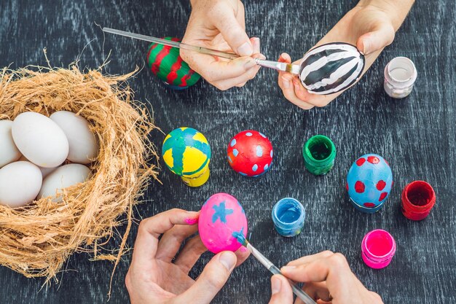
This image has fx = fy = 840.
[request] From the blue egg with red dots at (x=369, y=183), how far is the red and green striped egg at (x=170, y=65)? I need it in cm. Digits only.
[reply] 22.5
[request] From the zebra striped egg at (x=331, y=68), how far is the pink egg with blue star at (x=221, y=223)? I need it in cm. Digits only.
[reply] 16.6
[request] From the paintbrush at (x=206, y=51), how far is the white egg in nest at (x=40, y=139)? I need it in cm. Digits only.
[reply] 17.5
[request] From the point at (x=228, y=17), how far is the point at (x=395, y=52)? I need it in cm. Digits only.
[reply] 18.4
[request] From the point at (x=306, y=171), how far is the point at (x=213, y=21)? I need it in cm. Digits only.
[reply] 17.2
